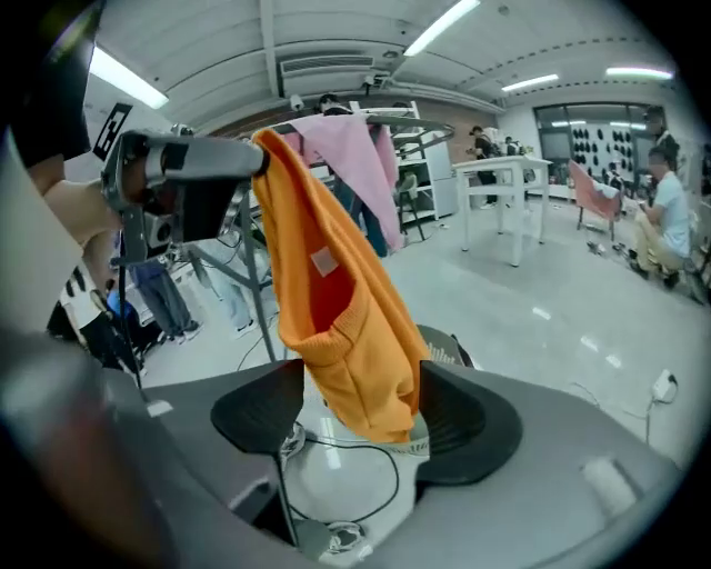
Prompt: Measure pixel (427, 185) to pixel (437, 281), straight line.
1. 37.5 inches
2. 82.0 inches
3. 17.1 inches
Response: 2.

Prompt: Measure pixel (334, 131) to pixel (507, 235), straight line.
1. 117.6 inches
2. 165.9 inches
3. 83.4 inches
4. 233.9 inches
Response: 3.

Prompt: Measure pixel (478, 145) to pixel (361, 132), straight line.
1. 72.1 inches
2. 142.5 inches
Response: 2.

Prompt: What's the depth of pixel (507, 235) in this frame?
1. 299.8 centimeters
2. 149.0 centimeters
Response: 2.

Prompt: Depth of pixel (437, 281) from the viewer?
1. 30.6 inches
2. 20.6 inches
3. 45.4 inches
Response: 3.

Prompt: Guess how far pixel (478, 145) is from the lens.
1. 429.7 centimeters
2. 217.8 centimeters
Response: 2.

